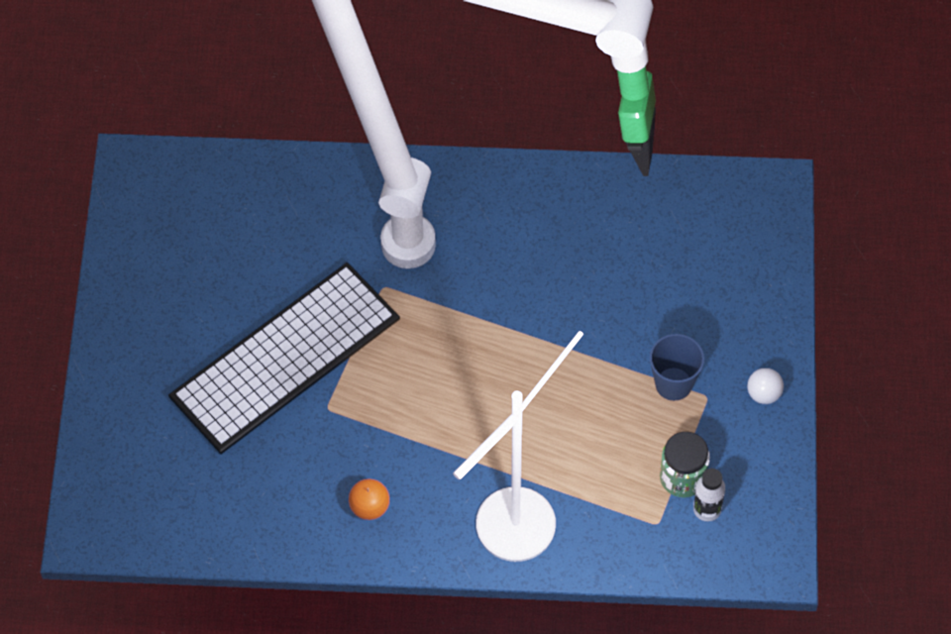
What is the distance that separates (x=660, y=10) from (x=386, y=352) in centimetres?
133.0

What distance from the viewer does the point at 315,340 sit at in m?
4.323

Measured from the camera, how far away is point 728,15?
5.375 m

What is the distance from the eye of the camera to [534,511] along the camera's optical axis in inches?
164.81

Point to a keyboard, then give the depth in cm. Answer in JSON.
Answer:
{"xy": [283, 358], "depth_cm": 430.9}

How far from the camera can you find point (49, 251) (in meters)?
5.141

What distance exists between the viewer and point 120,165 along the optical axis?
449.7 centimetres

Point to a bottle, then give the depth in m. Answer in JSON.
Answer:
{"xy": [709, 495], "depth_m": 4.118}

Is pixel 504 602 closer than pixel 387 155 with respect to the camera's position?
No

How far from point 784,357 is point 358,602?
3.089 feet

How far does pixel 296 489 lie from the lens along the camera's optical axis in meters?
4.222

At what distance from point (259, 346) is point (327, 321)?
0.374 ft

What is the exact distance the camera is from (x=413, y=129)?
5259mm

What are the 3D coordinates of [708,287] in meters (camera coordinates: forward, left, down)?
(4.381, -0.368, -0.046)

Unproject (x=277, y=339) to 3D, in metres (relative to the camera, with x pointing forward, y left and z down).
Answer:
(4.325, 0.307, 0.035)

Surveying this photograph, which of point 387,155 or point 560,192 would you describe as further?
point 560,192

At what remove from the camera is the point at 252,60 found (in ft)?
17.505

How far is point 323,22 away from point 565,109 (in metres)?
1.459

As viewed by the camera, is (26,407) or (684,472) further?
(26,407)
